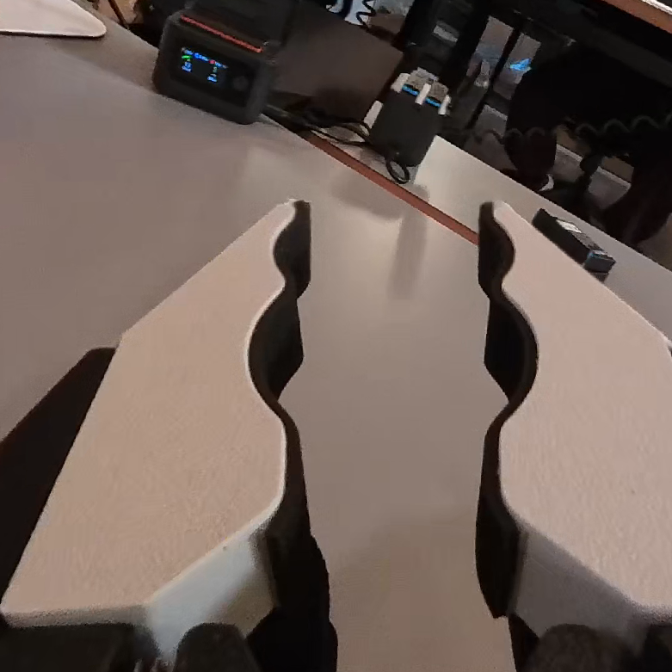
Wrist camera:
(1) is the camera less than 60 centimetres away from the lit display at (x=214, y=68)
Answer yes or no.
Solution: yes
